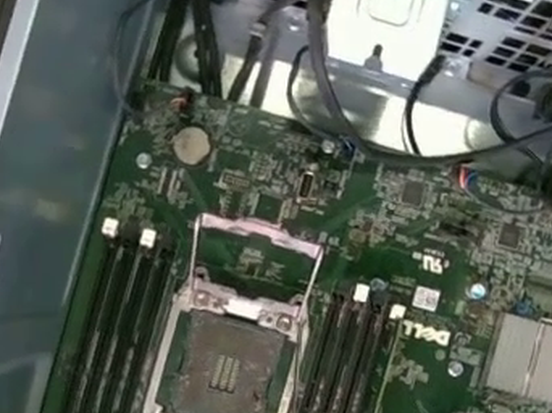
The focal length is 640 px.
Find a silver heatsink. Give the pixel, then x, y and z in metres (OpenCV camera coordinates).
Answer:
(535, 360), at (0.140, 0.083, 0.334)

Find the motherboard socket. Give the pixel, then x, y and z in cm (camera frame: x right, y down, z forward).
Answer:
[231,363], at (-2.4, 8.5, 34.0)

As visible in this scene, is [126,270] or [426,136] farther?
[426,136]

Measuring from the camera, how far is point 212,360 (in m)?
0.340

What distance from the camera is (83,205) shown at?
0.333m

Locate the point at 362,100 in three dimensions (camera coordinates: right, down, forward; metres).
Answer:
(0.050, -0.060, 0.376)

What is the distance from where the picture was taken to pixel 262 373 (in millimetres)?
339

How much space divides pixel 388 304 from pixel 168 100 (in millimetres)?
163

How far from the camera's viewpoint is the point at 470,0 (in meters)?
0.309

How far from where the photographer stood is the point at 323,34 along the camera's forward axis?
0.935ft

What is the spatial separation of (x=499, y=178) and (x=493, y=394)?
0.395 ft

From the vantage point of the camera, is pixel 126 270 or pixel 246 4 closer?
pixel 126 270

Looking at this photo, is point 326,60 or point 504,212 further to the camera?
point 504,212

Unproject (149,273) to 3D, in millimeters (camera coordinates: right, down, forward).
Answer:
(-68, 37, 345)

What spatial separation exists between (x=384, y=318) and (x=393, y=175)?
7.9 cm

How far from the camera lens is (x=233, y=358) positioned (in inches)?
13.40

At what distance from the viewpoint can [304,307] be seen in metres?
0.343

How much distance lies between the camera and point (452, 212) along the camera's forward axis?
1.159ft

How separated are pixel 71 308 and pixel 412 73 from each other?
0.696ft
